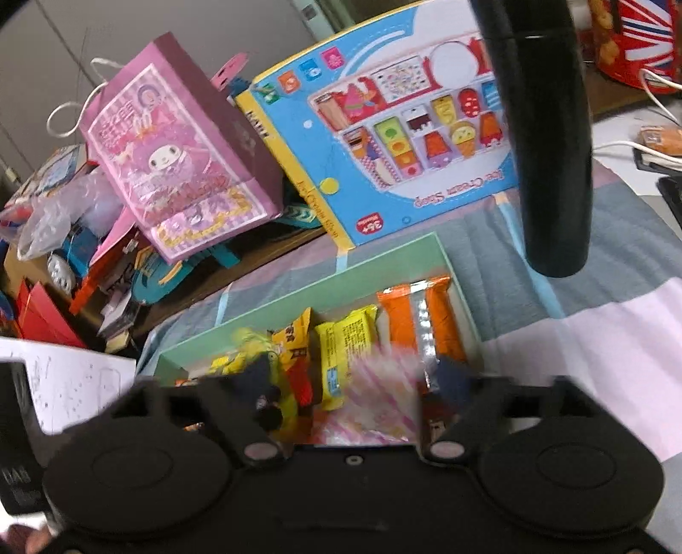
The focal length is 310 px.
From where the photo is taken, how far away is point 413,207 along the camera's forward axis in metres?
0.352

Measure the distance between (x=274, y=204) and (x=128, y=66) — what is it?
0.806ft

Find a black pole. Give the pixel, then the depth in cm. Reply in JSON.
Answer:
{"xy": [549, 128], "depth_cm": 15.0}

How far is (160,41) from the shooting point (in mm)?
191

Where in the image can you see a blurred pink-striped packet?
(378, 383)

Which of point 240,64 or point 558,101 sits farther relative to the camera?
point 240,64

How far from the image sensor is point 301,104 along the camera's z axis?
0.264 metres

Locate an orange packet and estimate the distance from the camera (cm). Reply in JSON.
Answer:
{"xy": [420, 324], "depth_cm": 24.4}

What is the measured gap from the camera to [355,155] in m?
0.306

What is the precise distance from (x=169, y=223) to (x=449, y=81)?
1.251 feet

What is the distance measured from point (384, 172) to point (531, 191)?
164mm

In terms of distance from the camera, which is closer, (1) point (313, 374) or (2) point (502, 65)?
(2) point (502, 65)

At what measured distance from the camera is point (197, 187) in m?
0.332

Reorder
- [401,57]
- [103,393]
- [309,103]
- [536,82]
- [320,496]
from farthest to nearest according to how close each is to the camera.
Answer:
1. [103,393]
2. [309,103]
3. [401,57]
4. [536,82]
5. [320,496]

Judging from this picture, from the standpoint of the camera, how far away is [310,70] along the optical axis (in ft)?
0.789

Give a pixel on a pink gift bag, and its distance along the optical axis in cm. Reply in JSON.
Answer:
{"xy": [179, 158], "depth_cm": 29.5}

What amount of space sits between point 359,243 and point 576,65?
1.016 ft

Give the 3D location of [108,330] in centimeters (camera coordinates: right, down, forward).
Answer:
(-57.2, 11.7, 57.0)

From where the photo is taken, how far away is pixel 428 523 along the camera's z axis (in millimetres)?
38

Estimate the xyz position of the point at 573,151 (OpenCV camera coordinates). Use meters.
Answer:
(0.141, -0.082, 0.154)

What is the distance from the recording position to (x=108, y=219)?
53.0 cm

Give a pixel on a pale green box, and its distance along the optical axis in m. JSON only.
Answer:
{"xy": [297, 293], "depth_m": 0.295}
